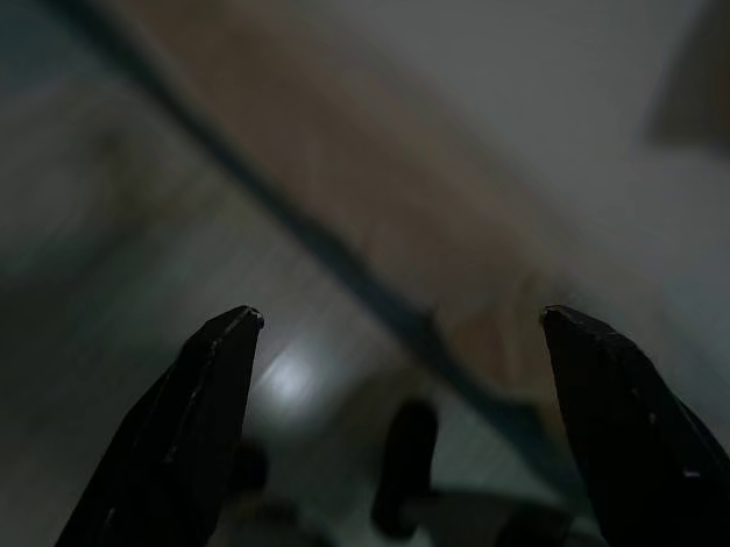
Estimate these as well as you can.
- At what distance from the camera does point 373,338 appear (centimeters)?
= 67.2
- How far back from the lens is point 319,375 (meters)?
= 0.657
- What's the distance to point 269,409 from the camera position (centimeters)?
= 64.1
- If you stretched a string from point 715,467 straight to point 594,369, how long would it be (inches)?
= 1.0
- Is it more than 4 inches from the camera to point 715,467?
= Nope
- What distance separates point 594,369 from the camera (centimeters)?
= 8.8
